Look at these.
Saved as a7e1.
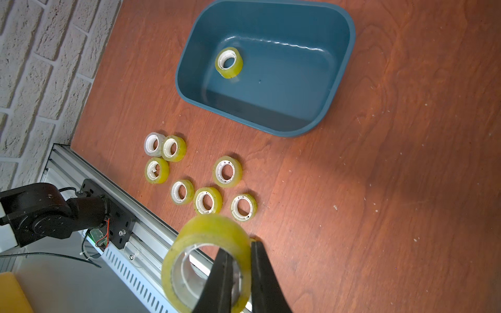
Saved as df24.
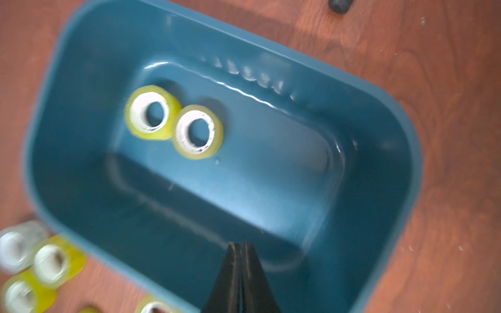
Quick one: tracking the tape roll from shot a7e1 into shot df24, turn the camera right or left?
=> left
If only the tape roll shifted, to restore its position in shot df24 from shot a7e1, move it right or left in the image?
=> left
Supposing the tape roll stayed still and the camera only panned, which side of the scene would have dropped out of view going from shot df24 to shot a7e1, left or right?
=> right
